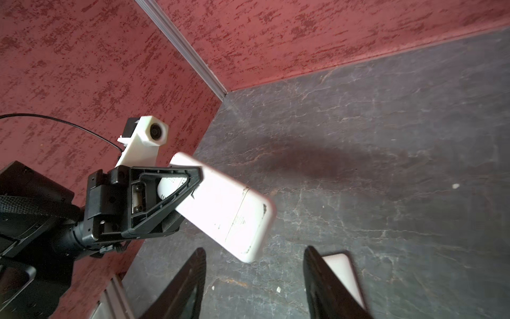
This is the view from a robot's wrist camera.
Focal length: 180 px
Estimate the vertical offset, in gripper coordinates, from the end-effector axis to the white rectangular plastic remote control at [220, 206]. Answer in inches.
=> down 1.1
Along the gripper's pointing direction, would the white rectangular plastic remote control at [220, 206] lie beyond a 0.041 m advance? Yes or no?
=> Yes.
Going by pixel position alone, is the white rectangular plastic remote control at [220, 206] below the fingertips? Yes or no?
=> No.
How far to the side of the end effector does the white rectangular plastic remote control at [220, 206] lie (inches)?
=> left 1.1
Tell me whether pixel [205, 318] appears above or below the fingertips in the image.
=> Below.
